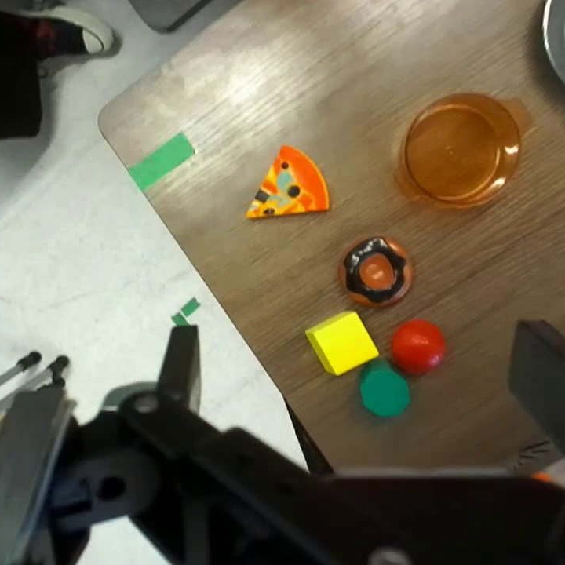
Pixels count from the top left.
**Wider than 3 centimetres? I mean the red ball at pixel (420, 345).**
yes

**Give me the range from the camera to the donut at pixel (376, 272).**
46.3 centimetres

**distance from the donut at pixel (376, 272) to the pizza wedge at pixel (293, 185)?**
9.8 centimetres

